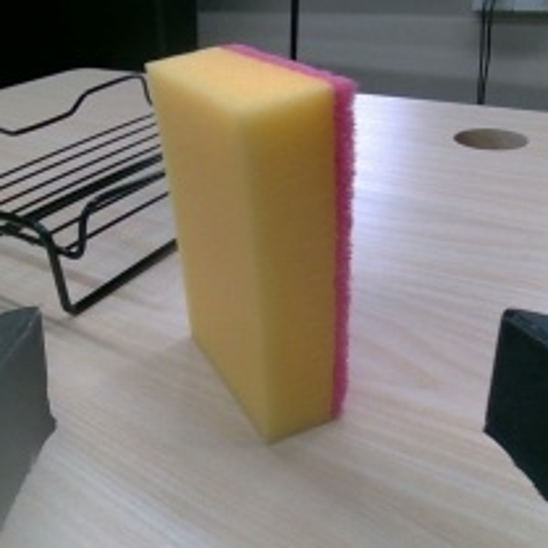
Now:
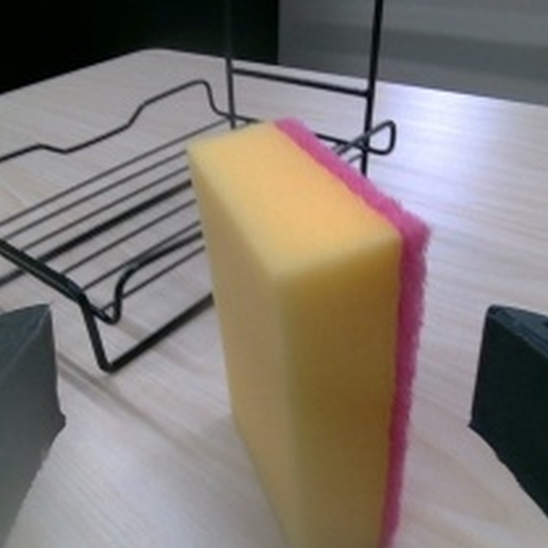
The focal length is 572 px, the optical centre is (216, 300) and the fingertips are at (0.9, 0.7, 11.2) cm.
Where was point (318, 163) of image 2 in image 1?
[262, 61]
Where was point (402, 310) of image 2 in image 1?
[338, 158]
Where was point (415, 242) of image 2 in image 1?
[345, 95]
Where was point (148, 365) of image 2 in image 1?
[107, 306]
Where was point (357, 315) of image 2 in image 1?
[305, 157]
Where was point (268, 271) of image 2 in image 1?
[232, 113]
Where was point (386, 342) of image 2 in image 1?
[328, 189]
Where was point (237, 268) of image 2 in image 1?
[199, 143]
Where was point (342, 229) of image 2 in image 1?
[287, 85]
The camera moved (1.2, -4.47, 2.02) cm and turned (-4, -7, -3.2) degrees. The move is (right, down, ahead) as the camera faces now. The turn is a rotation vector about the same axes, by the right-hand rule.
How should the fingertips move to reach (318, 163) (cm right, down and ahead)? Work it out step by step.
Same point in image 1: (262, 61)
Lens distortion: small
Corrected for the turn = (262, 61) rotated by (4, 7, 3.2) degrees = (351, 13)
Shift in y = 13 - 163 = -150 px
Pixels from centre = 13 - 300 = -287 px
Depth = (focal length × move down - pixels from centre × move ahead) / shift = (572 × (-4.47) - (-287) × 2.02) / (-150) = (-2556.84 - (-579.74)) / (-150) = -1977.1 / (-150) = 13.2 cm
Right of the camera = (x - centre x) × depth / focal length = (318 - 216) × 13.2 / 572 = 2.4 cm
Down from the camera = (y - centre y) × depth / focal length = (163 - 300) × 13.2 / 572 = -3.2 cm
From the fingertips = (right, down, depth) - fingertips = (2.4, -3.2, 13.2) - (0.9, 0.7, 11.2) = (1.5, -3.9, 2.0) cm
If I closed now, would that point be between the fingertips? no
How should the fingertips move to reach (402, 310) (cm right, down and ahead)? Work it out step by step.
Same point in image 1: (338, 158)
Lens distortion: small
Corrected for the turn = (338, 158) rotated by (4, 7, 3.2) degrees = (426, 118)
Shift in y = 118 - 310 = -192 px
Pixels from centre = 118 - 300 = -182 px
Depth = (focal length × move down - pixels from centre × move ahead) / shift = (572 × (-4.47) - (-182) × 2.02) / (-192) = (-2556.84 - (-367.64)) / (-192) = -2189.2 / (-192) = 11.4 cm
Right of the camera = (x - centre x) × depth / focal length = (402 - 216) × 11.4 / 572 = 3.7 cm
Down from the camera = (y - centre y) × depth / focal length = (310 - 300) × 11.4 / 572 = 0.2 cm
From the fingertips = (right, down, depth) - fingertips = (3.7, 0.2, 11.4) - (0.9, 0.7, 11.2) = (2.8, -0.5, 0.2) cm
If I closed now, would that point be between the fingertips? maybe
